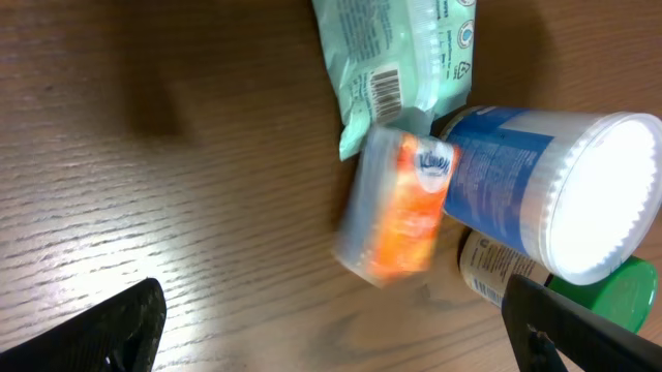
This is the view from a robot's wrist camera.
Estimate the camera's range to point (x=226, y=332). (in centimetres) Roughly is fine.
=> 18 cm.
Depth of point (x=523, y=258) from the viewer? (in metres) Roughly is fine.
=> 0.19 m.
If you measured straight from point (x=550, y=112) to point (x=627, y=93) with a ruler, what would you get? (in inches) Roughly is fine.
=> 7 in.
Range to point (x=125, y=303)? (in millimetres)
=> 78 mm.
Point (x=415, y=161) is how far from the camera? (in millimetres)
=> 155 mm.
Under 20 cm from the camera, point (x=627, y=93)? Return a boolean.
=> False
